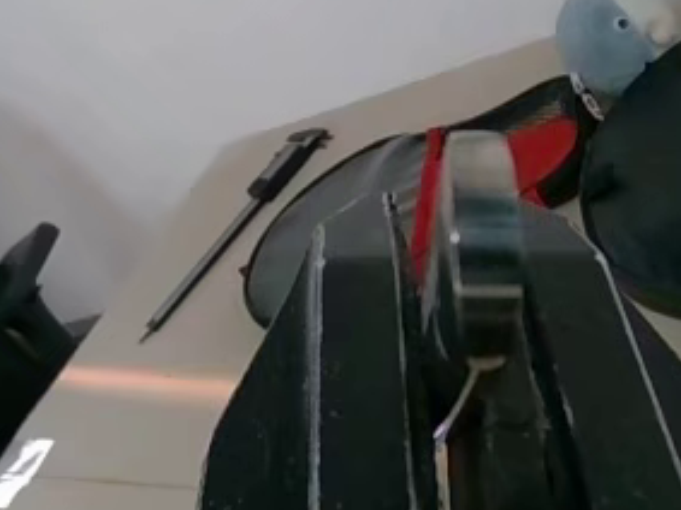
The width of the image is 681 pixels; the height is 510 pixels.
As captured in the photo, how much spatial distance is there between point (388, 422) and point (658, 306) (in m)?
0.398

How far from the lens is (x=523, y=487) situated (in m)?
0.064

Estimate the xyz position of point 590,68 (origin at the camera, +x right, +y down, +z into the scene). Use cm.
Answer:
(14.7, -10.9, 54.3)

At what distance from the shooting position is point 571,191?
1.747 feet

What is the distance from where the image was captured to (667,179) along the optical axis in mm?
454

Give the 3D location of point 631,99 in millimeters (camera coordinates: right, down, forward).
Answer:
(162, -87, 519)

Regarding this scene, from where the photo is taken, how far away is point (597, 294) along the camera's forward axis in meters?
0.076

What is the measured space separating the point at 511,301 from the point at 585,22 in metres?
0.512

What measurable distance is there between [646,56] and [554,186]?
0.299 feet

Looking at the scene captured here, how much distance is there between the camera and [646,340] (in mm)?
73

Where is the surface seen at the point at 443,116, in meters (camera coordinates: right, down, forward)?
(0.078, -0.104, 0.696)

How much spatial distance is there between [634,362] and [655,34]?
0.497m

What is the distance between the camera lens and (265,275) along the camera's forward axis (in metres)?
0.681

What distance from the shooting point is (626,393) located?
67 mm

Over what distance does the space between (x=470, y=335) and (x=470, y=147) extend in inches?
0.69

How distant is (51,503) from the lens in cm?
70.1

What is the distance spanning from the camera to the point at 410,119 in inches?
28.94
